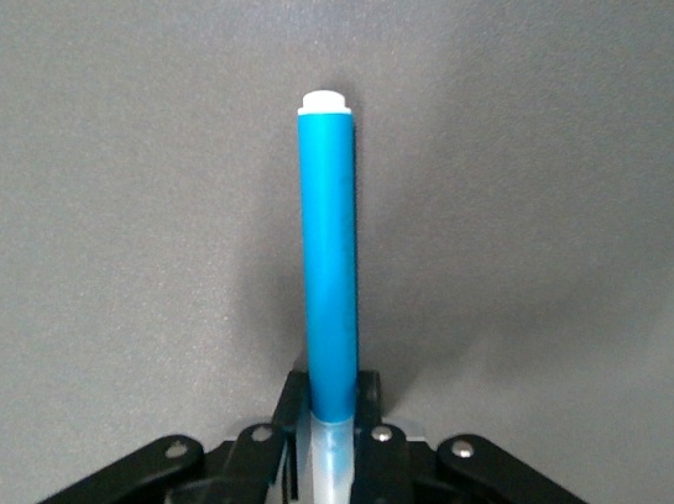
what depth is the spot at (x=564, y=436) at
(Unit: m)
Roughly 0.16 meters.
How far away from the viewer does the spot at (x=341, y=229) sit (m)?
Roughly 0.14 meters.
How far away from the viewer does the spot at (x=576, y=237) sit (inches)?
Roughly 6 inches.
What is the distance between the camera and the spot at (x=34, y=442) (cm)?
Roughly 17 centimeters.
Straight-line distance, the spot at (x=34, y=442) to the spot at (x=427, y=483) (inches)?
Roughly 5 inches.
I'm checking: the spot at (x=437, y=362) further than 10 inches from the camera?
No.
